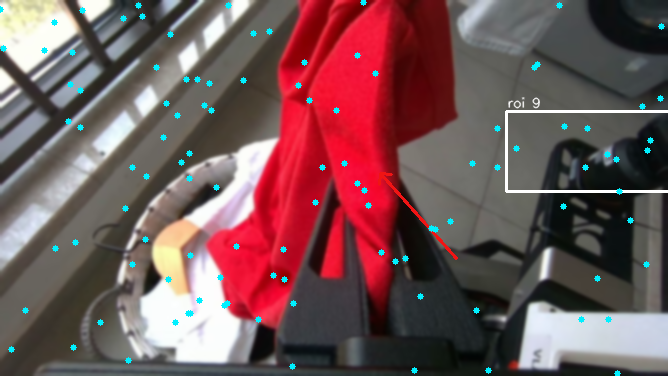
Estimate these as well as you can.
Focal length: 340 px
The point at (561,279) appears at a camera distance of 0.464 metres.
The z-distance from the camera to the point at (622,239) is 0.510 metres.
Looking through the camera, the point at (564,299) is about 0.459 metres away.
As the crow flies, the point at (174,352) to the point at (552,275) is 0.604 metres.
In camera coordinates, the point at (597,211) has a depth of 0.529 metres.
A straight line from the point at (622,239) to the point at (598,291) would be 0.107 metres long.
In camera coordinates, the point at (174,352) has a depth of 0.563 metres.
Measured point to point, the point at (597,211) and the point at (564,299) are 0.168 metres apart.
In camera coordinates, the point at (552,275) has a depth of 0.465 metres.
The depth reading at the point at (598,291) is 0.467 metres.
